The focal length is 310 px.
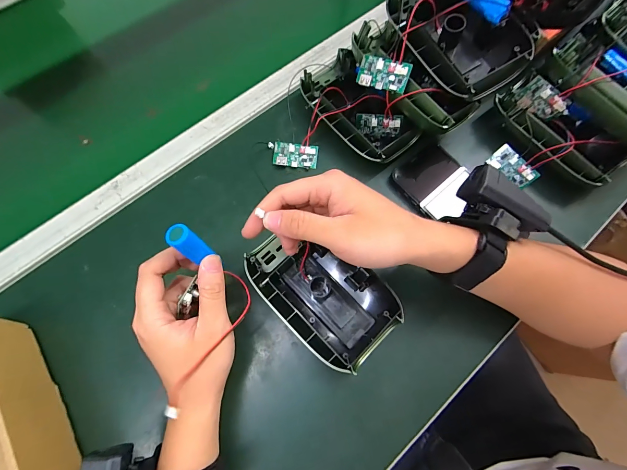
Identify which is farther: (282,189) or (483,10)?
(483,10)

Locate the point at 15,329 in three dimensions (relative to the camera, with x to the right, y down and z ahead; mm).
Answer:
(-294, 94, 302)

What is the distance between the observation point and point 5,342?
0.280 meters

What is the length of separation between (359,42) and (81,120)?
0.678 m

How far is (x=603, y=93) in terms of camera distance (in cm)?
33.0

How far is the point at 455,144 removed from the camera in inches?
15.99

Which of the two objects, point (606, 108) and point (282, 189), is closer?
point (282, 189)

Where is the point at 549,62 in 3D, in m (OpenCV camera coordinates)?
(0.285, -0.208, 0.370)

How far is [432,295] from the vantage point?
336 mm

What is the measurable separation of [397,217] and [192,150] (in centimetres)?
29.3

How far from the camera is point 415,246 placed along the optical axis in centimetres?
23.2

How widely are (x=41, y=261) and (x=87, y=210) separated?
7.4 cm

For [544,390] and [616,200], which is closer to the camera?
[616,200]

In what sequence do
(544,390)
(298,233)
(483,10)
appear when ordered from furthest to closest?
(544,390) > (483,10) > (298,233)

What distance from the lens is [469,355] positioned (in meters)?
0.319

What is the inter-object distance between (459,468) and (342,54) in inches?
21.28

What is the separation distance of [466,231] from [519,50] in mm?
206

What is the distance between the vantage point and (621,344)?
10.86 inches

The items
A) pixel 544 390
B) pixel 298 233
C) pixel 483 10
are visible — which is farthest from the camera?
pixel 544 390

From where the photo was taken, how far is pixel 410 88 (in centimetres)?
33.4

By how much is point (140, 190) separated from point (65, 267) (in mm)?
117

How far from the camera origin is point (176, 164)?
0.389 m

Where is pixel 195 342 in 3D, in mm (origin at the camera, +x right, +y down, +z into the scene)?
(-94, 86, 245)
